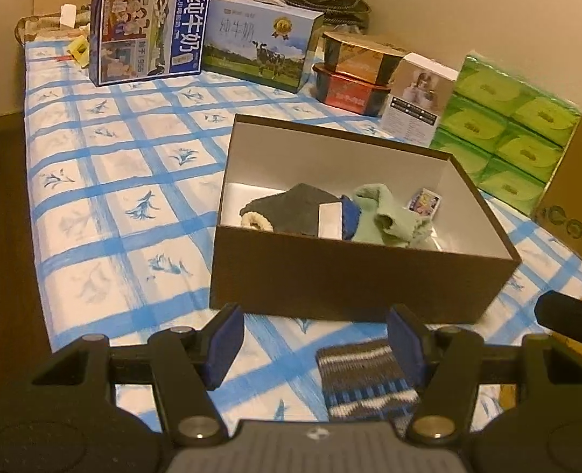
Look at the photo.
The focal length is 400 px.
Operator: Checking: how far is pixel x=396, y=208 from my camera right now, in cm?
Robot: 51.4 centimeters
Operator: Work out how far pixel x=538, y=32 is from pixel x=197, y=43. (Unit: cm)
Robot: 106.8 centimeters
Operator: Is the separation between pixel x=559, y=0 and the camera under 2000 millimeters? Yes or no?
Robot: yes
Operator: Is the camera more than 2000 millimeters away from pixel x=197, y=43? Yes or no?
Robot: no
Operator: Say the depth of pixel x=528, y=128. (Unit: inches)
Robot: 26.3 inches
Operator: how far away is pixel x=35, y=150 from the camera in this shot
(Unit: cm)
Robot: 58.5 centimeters
